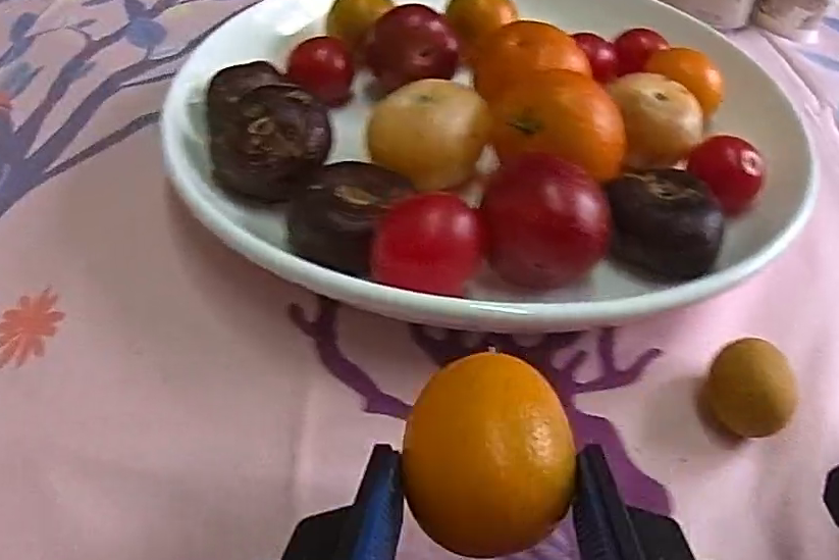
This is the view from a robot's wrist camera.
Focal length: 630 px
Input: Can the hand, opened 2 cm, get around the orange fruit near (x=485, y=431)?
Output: no
